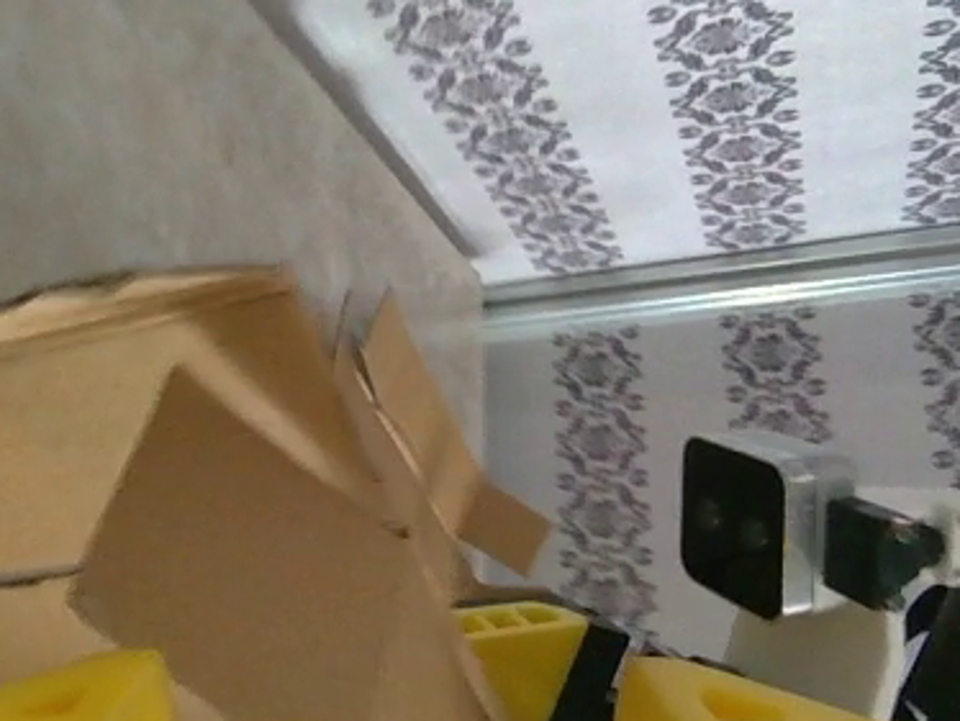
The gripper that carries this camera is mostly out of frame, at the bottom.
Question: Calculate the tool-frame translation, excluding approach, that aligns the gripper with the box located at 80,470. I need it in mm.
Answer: Move 53 millimetres to the left and 24 millimetres down.

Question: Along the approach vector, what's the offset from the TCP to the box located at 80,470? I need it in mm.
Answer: Around 75 millimetres to go.

